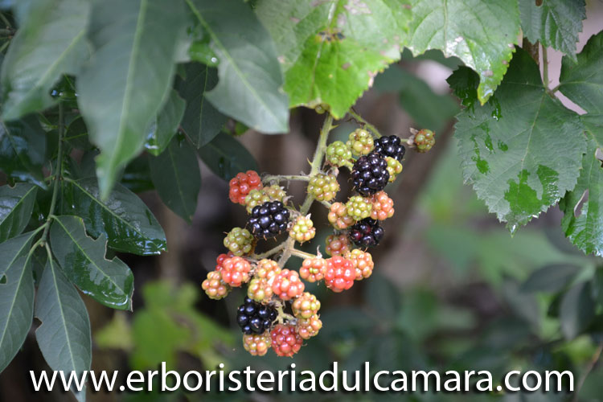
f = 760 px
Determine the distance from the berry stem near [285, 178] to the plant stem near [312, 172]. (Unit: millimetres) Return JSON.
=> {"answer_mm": 10}
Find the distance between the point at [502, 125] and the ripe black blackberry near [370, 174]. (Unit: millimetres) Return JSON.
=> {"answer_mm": 60}
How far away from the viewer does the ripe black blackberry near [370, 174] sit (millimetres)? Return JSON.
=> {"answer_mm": 270}
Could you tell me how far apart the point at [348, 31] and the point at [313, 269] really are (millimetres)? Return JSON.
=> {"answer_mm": 84}
